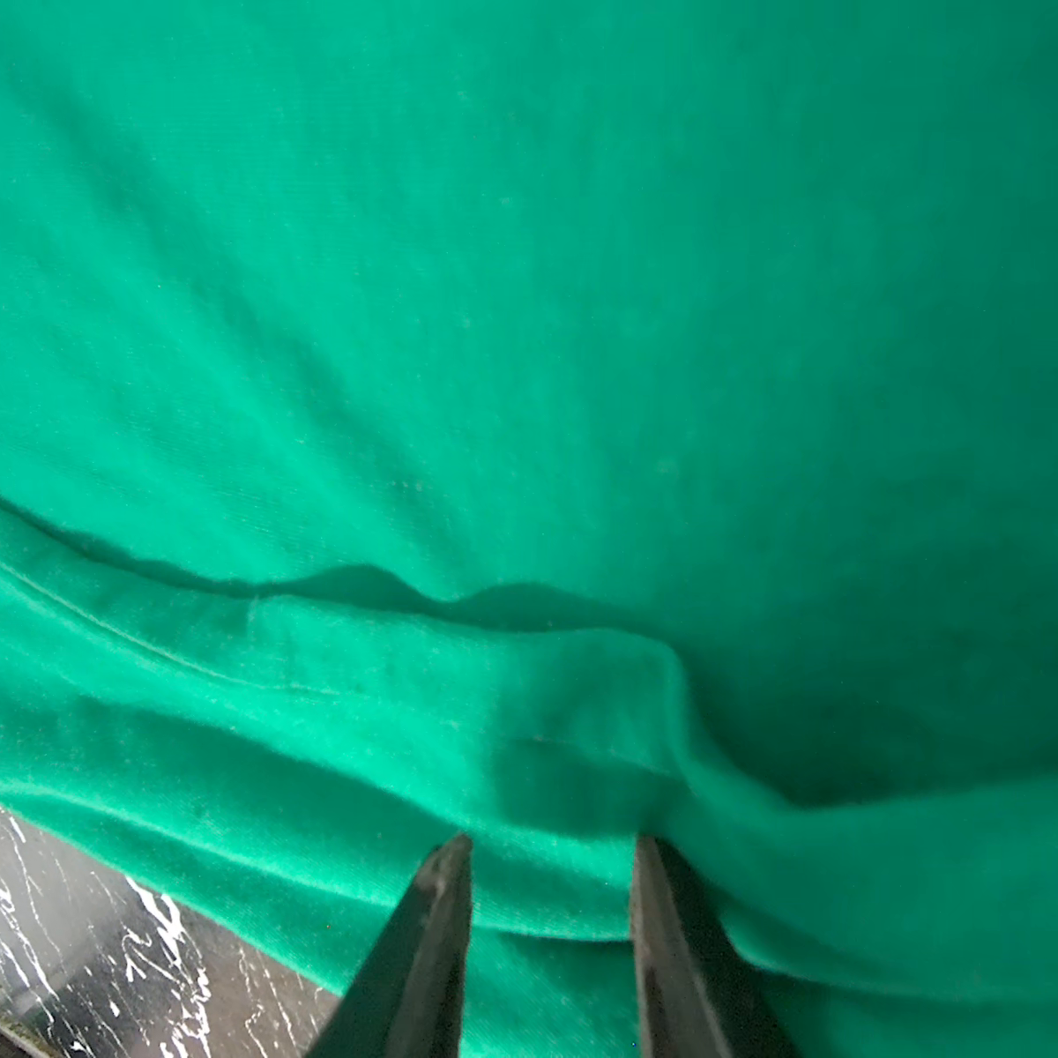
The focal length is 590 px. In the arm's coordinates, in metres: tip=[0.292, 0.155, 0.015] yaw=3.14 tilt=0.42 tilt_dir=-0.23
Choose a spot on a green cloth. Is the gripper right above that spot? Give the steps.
Green cloth: at (741, 428)
Spot straight below the gripper: (577, 834)
Error right in the image ≈ 0.019 m
Error up in the image ≈ 0.066 m
Image right, in the arm's axes = (cos(yaw), sin(yaw)) = (cos(3.14), sin(3.14)) = (-1.000, 0.002)
Image up, in the arm's axes = (-sin(yaw), cos(yaw)) = (-0.002, -1.000)
Move = error right × image right + error up × image up = 0.019 × (-1.000, 0.002) + 0.066 × (-0.002, -1.000) = (-0.019, -0.066) m
Goal = tip + move = (0.292, 0.155) + (-0.019, -0.066) = (0.273, 0.089) m
Distance to move = √((-0.019)² + (-0.066)²) = 0.069 m
Lined up (within 0.02 m)? 0.069 ≥ 0.02, so no
